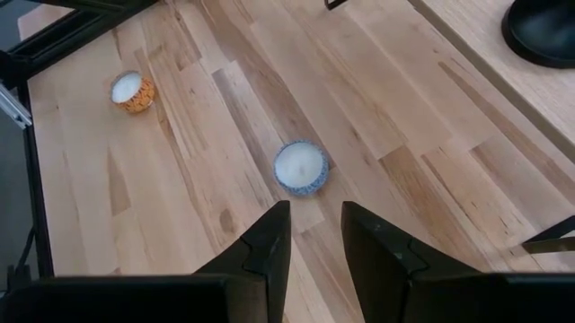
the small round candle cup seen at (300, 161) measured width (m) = 0.064
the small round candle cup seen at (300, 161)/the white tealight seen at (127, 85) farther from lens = white tealight
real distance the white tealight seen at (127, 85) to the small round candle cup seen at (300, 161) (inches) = 11.7
